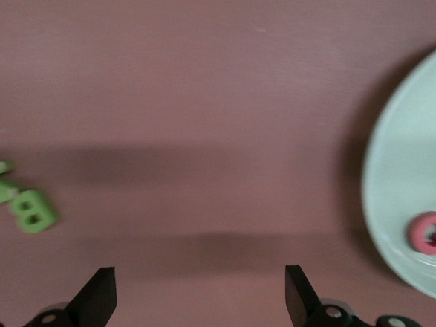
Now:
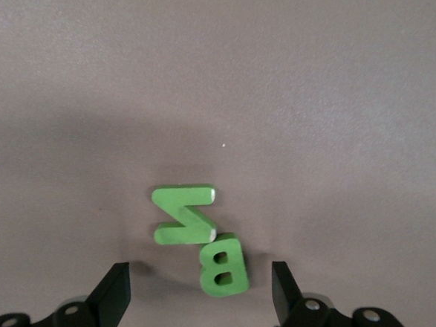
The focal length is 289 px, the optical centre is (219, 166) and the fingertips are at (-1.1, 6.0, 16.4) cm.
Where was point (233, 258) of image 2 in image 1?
[35, 203]
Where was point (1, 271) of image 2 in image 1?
out of view
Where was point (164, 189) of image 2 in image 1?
out of view
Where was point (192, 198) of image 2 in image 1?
out of view
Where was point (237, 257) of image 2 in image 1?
[38, 202]
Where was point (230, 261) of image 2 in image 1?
[34, 206]
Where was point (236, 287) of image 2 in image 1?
[46, 222]
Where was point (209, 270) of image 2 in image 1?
[20, 216]
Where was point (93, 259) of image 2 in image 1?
out of view
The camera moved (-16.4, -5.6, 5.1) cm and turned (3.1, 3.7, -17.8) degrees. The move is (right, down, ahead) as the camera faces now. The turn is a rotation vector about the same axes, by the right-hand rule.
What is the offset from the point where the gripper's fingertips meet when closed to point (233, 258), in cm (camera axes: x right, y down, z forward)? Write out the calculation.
Match in image 1: (35, 203)
Lens distortion: small
Corrected for the turn = (35, 203) rotated by (-3.1, -3.7, 17.8) degrees = (2, 157)
Disparity in x = 2 - 233 = -231 px
Pixels from centre = 2 - 219 = -217 px
Depth = (focal length * move right - pixels from centre * move ahead) / disparity = (289 * (-16.4) - (-217) * 5.1) / (-231) = (-4739.6 - (-1106.7)) / (-231) = -3632.9 / (-231) = 15.7 cm
Right of the camera = (x - centre x) * depth / focal length = (233 - 219) * 15.7 / 289 = 0.8 cm
Down from the camera = (y - centre y) * depth / focal length = (258 - 166) * 15.7 / 289 = 5.0 cm
Offset = (right, down, depth) - fingertips = (0.8, 5.0, 15.7) - (-1.1, 6.0, 16.4) = (1.9, -1.0, -0.7) cm
Between the fingers? yes
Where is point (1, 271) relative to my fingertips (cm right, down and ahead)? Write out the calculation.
Match in image 1: out of view, so can't triangulate
Depth by eye ≈ 15.6 cm
Right of the camera ≈ -11.9 cm
Down from the camera ≈ 5.8 cm
Offset = (right, down, depth) - fingertips = (-11.9, 5.8, 15.6) - (-1.1, 6.0, 16.4) = (-10.8, -0.2, -0.8) cm
Between the fingers? no
